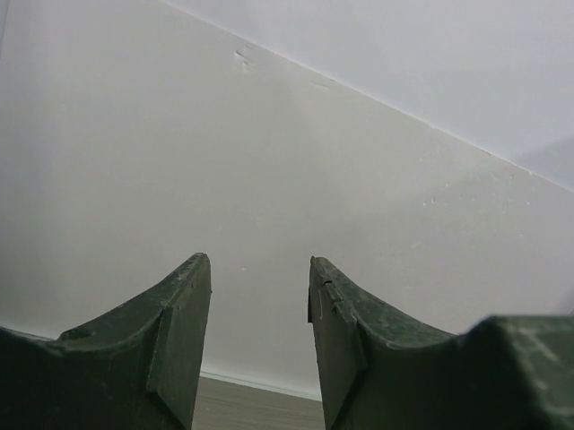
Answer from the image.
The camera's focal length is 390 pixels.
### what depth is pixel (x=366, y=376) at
Roughly 7 centimetres.

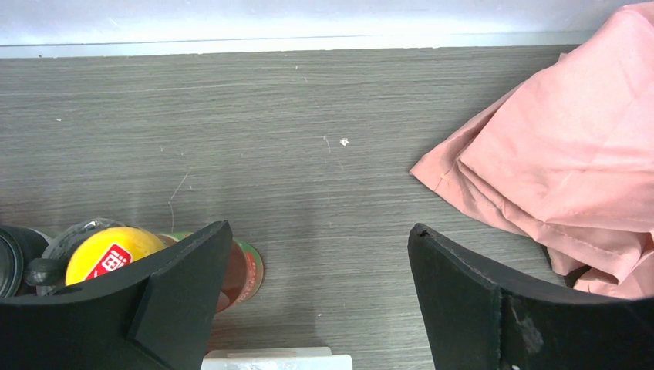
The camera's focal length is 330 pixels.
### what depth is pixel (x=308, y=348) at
Roughly 28 centimetres.

